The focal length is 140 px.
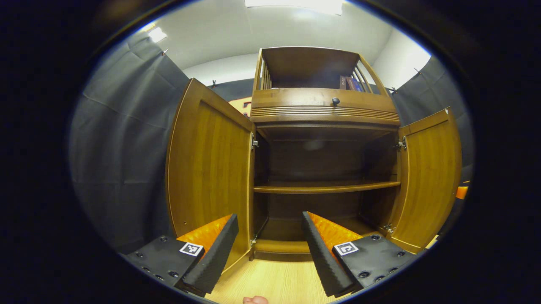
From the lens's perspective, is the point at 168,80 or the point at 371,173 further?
the point at 168,80

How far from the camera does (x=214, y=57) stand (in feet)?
5.82

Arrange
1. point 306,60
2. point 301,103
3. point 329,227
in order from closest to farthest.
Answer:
point 329,227, point 301,103, point 306,60

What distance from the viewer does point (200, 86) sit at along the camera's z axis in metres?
0.18

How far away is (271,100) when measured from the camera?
353mm

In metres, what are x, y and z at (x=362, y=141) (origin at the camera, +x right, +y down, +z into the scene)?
(0.443, -0.069, 0.535)

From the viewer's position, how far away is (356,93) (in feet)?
0.96

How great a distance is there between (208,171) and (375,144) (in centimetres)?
63.5

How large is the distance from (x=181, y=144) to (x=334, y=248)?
21.2 centimetres

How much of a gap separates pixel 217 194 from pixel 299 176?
0.45m

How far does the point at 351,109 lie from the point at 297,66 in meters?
0.57

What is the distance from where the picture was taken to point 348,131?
0.38 metres

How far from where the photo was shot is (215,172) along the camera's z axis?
9.38 inches

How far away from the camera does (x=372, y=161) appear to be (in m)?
0.49

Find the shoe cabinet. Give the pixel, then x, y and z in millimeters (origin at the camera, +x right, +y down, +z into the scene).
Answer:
(323,112), at (140, -124, 318)

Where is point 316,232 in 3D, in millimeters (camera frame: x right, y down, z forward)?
(41, 78, 95)

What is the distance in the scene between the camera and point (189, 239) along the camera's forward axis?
0.07 m
